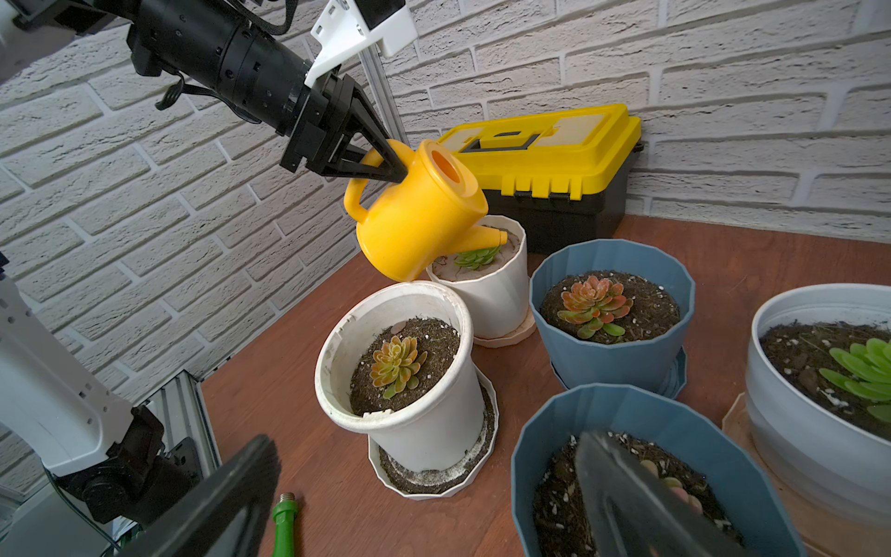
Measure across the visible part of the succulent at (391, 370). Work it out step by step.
Physical size ~ 5.6 cm
Endpoints: (373, 384), (417, 351)
Size in the image = sqrt((417 - 373)**2 + (384 - 351)**2) = 55 px
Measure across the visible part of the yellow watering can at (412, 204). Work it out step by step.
Physical size ~ 14.0 cm
Endpoints: (356, 227), (476, 180)
Size in the image = sqrt((476 - 356)**2 + (227 - 180)**2) = 129 px
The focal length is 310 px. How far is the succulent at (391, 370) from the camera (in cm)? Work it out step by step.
Depth = focal length * physical size / size in the image = 310 * 5.6 / 55 = 31.6 cm
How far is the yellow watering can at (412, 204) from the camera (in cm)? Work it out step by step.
Depth = focal length * physical size / size in the image = 310 * 14.0 / 129 = 33.6 cm
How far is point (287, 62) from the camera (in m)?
0.243
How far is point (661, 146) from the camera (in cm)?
49.9
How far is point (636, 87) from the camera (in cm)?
47.5
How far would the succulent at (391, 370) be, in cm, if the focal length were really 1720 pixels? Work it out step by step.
Depth = focal length * physical size / size in the image = 1720 * 5.6 / 55 = 175.1 cm
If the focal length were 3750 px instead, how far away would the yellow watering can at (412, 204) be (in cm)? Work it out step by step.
Depth = focal length * physical size / size in the image = 3750 * 14.0 / 129 = 407.0 cm
